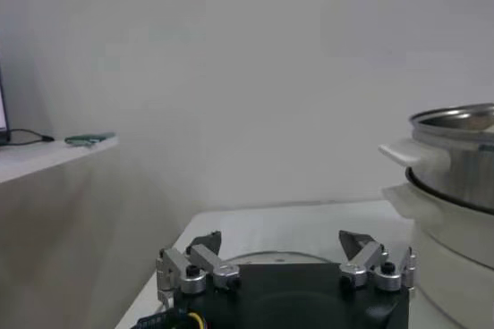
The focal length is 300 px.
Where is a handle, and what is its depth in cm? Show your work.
Location: (411, 153)
Edges: (378, 149), (449, 158)
Apparent span = √((449 - 378)² + (158 - 149)²) = 72 px
Actual span ≈ 7.8 cm
Distance from the camera = focal length · actual span / apparent span = 300 · 7.8 / 72 = 32.5 cm
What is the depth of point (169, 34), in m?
0.628
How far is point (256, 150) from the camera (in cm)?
67.5
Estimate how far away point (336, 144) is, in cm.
65.8
